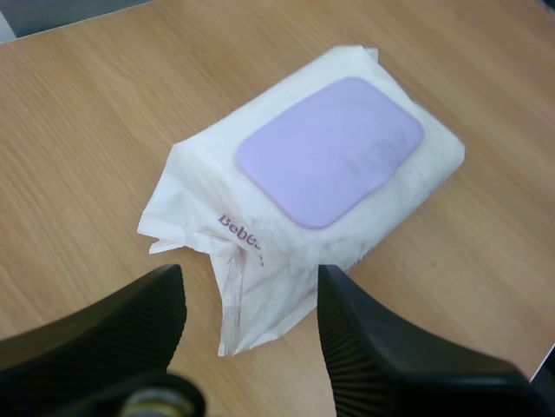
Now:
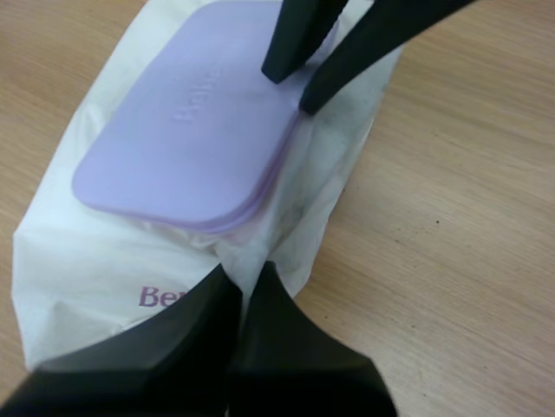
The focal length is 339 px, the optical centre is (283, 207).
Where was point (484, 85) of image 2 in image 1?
[511, 188]
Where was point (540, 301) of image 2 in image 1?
[490, 342]
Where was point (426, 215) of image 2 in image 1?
[435, 256]
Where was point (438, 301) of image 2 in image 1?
[422, 312]
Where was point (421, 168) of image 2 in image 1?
[444, 224]
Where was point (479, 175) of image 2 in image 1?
[482, 246]
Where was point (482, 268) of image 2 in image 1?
[460, 305]
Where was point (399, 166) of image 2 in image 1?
[429, 217]
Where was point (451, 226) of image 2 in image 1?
[449, 270]
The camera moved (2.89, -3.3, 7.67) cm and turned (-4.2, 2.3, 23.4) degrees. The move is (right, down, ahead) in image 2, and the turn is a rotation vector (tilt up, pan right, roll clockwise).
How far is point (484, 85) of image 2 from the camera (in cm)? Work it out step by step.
Same point in image 1: (511, 188)
Lens distortion: small
Without the rotation = (511, 188) rotated by (4.2, -2.3, -23.4) degrees = (465, 79)
Shift in x = 465 - 484 = -19 px
Pixels from centre = 465 - 283 = 182 px
Depth = (focal length * move right - pixels from centre * move ahead) / shift = (339 * 2.89 - 182 * 7.67) / (-19) = (979.71 - 1395.94) / (-19) = -416.23 / (-19) = 21.9 cm
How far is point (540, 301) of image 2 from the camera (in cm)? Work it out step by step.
Same point in image 1: (490, 342)
Lens distortion: small
Without the rotation = (490, 342) rotated by (4.2, -2.3, -23.4) degrees = (499, 226)
Shift in y = 226 - 301 = -75 px
Pixels from centre = 226 - 207 = 19 px
Depth = (focal length * move down - pixels from centre * move ahead) / shift = (339 * (-3.3) - 19 * 7.67) / (-75) = (-1118.7 - 145.73) / (-75) = -1264.43 / (-75) = 16.9 cm
